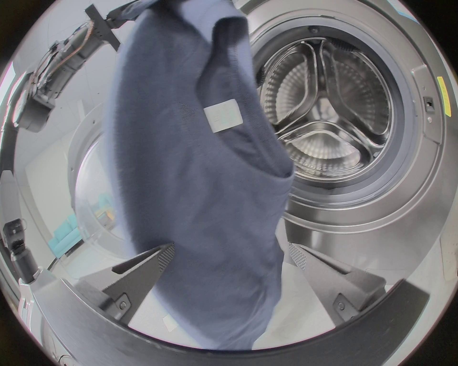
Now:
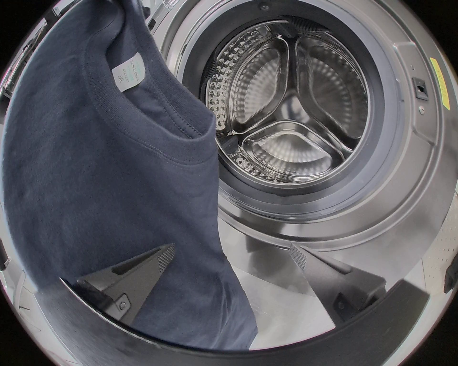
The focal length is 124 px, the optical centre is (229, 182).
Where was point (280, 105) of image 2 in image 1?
[312, 107]
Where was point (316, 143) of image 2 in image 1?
[346, 140]
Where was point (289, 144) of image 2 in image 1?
[321, 142]
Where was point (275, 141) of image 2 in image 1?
[308, 139]
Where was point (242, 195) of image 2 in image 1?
[293, 190]
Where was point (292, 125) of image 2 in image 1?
[323, 125]
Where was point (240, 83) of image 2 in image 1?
[269, 86]
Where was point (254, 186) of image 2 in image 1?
[299, 182]
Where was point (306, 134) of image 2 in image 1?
[337, 132]
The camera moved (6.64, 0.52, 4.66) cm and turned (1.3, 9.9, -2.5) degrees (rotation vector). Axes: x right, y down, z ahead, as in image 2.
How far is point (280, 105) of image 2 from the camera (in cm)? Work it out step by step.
Match in image 1: (312, 107)
Lens distortion: too large to triangulate
Depth by eye ≈ 33.2 cm
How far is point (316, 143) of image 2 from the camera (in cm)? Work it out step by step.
Match in image 1: (346, 140)
Lens distortion: too large to triangulate
Depth by eye ≈ 33.2 cm
